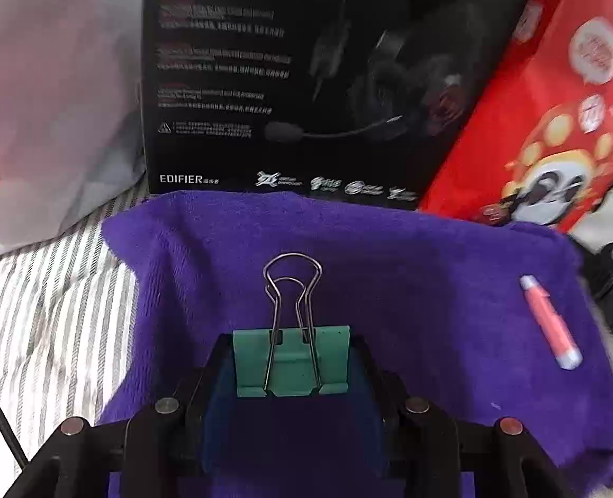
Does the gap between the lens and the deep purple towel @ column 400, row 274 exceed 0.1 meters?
yes
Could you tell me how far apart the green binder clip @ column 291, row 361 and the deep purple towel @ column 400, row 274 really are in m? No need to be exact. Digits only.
0.12
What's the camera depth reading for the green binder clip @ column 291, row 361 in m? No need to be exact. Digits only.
0.11
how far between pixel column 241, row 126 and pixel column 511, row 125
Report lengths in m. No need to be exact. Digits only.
0.18
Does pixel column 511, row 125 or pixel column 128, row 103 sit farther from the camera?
pixel column 511, row 125
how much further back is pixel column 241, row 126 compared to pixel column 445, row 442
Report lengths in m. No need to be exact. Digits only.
0.12
